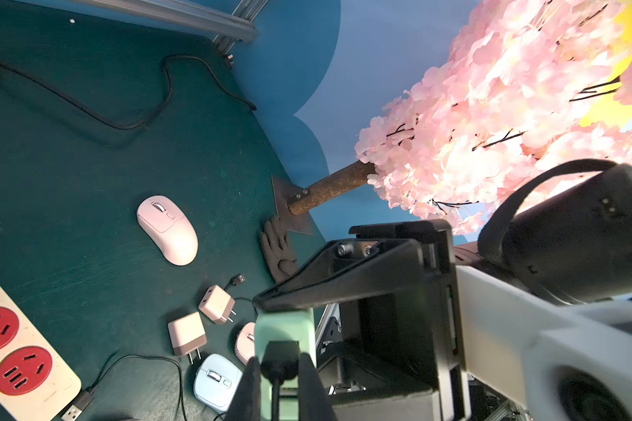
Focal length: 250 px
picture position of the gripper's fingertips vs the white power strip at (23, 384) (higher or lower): higher
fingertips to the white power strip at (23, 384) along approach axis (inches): 2.8
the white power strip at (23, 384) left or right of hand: left
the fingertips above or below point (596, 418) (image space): above
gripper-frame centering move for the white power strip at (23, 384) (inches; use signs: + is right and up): [-8.7, -5.1]
